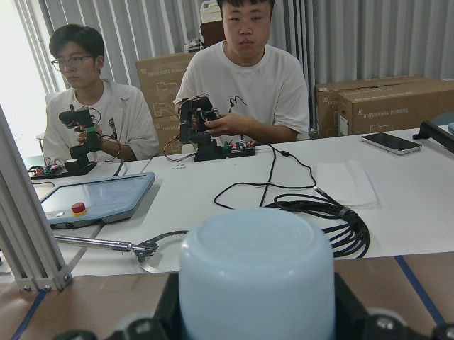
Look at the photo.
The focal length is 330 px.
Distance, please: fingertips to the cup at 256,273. 6.1 cm
